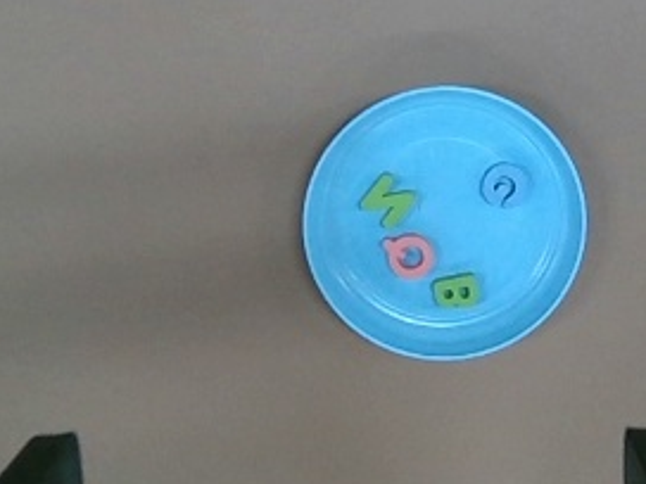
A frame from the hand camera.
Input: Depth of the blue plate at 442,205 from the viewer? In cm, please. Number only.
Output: 66.5
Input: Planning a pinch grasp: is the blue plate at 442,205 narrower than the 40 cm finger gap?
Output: yes
